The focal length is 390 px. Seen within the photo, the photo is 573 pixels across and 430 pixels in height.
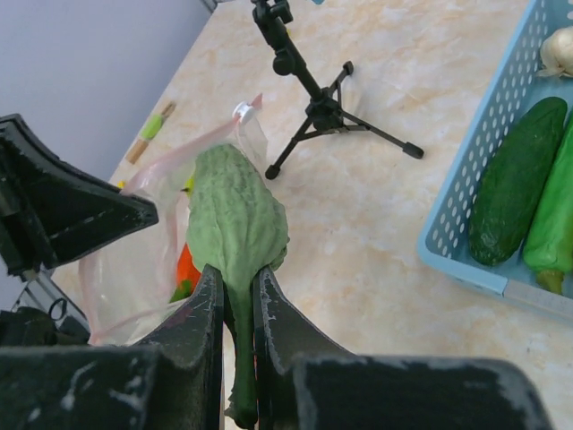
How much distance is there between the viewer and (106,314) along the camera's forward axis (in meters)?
0.300

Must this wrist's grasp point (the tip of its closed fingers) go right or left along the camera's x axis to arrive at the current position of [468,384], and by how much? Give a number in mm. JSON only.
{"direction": "right", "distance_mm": 32}

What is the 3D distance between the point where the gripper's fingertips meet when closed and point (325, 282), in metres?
0.287

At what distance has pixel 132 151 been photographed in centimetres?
75.8

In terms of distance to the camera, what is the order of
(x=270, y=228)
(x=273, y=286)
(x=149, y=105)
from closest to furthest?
(x=273, y=286)
(x=270, y=228)
(x=149, y=105)

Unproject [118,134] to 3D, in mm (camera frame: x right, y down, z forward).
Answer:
(-372, -177, 828)

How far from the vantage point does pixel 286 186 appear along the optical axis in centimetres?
51.7

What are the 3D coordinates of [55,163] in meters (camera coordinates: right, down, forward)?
(-0.162, -0.036, 0.256)

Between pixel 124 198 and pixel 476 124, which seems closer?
pixel 124 198

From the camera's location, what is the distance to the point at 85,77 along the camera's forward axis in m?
0.749

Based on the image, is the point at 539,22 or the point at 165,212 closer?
the point at 165,212

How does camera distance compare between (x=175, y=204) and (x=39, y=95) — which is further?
(x=39, y=95)

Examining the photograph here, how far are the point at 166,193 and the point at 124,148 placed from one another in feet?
2.056

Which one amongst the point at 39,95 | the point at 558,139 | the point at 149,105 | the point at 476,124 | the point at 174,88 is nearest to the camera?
the point at 476,124

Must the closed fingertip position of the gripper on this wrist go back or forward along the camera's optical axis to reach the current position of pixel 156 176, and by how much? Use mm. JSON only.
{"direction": "forward", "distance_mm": 138}

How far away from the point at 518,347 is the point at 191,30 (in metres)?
0.900

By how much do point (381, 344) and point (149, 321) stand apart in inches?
8.32

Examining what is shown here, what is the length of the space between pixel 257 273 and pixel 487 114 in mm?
289

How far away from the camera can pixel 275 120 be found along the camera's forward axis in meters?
0.589

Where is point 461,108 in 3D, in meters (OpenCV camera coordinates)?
(0.190, -0.116, 0.438)

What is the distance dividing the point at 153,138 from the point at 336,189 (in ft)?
1.470

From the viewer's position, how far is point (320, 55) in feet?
1.982

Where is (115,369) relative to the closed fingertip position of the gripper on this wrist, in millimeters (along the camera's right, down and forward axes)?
(2, -8, -116)

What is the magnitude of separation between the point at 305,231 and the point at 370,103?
0.615ft

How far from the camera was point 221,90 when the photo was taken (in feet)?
2.317

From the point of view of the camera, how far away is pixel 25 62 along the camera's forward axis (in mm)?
664

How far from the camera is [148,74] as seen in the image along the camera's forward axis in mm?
848
